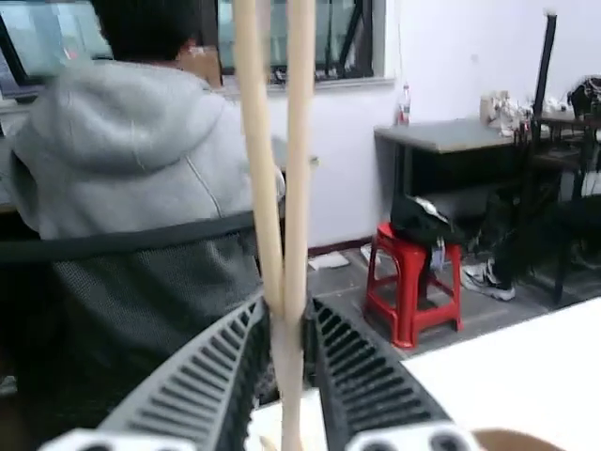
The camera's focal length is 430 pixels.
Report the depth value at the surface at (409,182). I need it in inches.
Around 77.7 in.
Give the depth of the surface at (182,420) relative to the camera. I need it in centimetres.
Around 8.1 cm.
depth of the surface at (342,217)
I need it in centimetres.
Around 208.2 cm.
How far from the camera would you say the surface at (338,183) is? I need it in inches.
Around 79.1 in.
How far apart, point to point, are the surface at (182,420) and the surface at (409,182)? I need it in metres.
Around 1.988 m.
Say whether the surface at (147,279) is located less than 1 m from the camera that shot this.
Yes.
